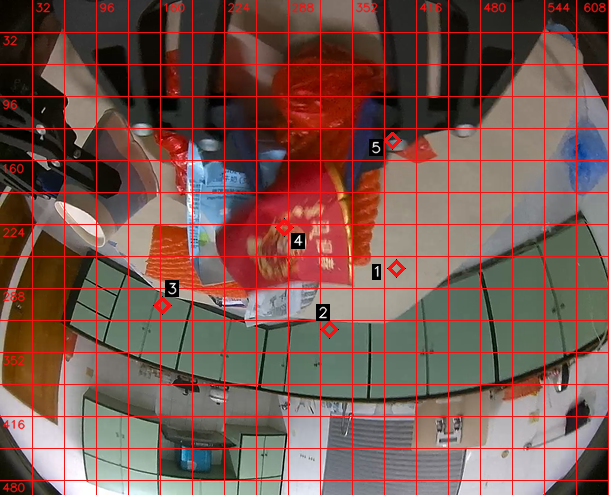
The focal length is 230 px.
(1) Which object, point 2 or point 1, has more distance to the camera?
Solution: Point 2
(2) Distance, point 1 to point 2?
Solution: Approximately 173.9 centimeters
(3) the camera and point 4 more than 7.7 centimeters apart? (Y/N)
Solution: Y
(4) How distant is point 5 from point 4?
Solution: Approximately 8.0 centimeters
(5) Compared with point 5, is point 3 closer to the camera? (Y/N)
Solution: N
